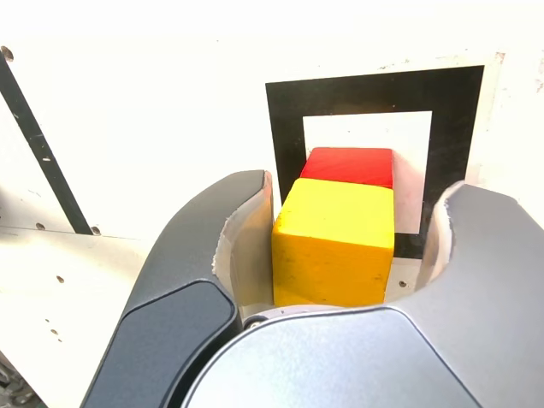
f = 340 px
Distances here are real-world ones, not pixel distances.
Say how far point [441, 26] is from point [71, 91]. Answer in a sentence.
The real-world distance between point [441, 26] and point [71, 91] is approximately 20.9 cm.
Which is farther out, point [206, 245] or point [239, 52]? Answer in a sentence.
Looking at point [206, 245] and point [239, 52], the one further back is point [239, 52].
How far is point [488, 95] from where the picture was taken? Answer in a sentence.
The z-distance from the camera to point [488, 95] is 14.5 cm.
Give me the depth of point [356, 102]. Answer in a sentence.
The distance from the camera to point [356, 102] is 16.3 cm.
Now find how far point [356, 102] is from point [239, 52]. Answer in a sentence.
Measured in 3D, the distance from point [239, 52] to point [356, 102] is 6.3 cm.
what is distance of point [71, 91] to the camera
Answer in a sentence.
The range from the camera to point [71, 91] is 20.8 cm.
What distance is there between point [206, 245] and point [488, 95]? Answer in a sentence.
Point [206, 245] and point [488, 95] sit about 14.0 cm from each other.
